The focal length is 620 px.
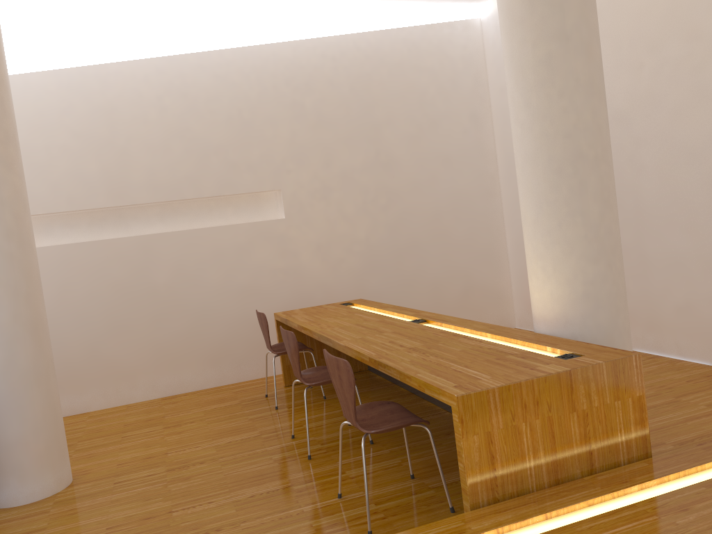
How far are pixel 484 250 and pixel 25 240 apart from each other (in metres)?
4.20

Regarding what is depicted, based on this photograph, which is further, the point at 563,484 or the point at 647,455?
the point at 647,455

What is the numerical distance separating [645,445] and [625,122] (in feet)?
9.78

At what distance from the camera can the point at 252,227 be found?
17.8 feet

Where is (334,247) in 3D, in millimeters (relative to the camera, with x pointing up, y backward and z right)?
(182, -5677, -202)

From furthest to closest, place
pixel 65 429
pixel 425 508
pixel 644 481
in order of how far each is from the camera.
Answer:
pixel 65 429 → pixel 425 508 → pixel 644 481

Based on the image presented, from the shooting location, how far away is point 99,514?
295 centimetres

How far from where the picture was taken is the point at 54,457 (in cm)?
331

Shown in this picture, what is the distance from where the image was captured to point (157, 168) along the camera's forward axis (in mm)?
5184

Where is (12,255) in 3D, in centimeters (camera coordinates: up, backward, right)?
(6, -320, -178)

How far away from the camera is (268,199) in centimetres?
570

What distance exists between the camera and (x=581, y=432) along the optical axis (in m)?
2.17

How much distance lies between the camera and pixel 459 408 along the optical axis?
202cm

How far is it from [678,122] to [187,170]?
3.76 meters

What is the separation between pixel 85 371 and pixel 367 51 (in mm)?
3748

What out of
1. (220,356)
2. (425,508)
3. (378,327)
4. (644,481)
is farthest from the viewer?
(220,356)

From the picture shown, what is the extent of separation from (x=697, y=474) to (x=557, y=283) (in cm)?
94

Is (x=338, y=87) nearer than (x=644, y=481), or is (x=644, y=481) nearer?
(x=644, y=481)

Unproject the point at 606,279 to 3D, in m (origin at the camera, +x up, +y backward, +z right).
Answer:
(-0.06, -2.71, 1.10)

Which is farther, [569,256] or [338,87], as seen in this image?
[338,87]

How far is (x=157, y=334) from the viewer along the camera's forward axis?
17.1 ft

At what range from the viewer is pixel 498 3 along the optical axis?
2852 millimetres

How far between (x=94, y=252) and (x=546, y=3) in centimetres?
394
